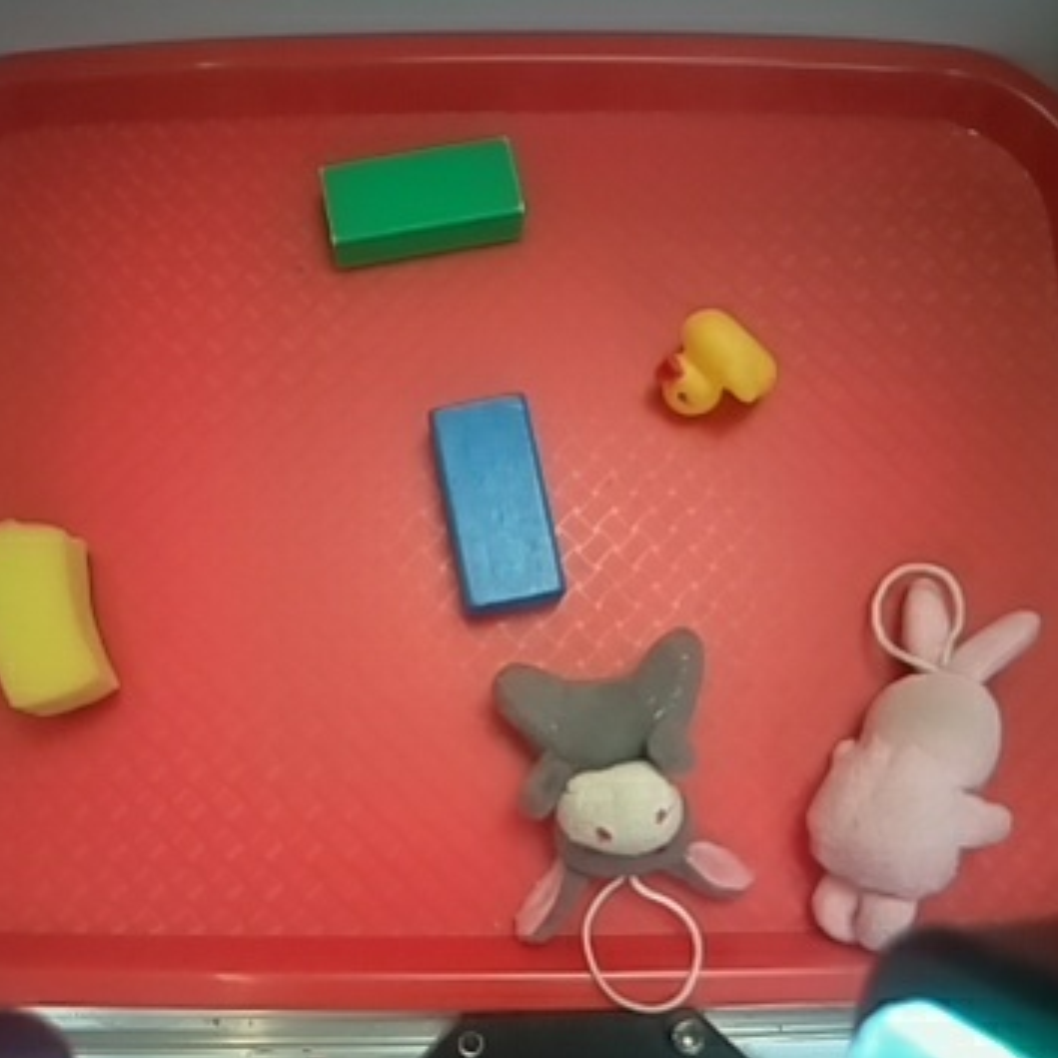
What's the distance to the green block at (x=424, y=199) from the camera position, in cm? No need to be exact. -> 32 centimeters
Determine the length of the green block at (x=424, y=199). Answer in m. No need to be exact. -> 0.07 meters
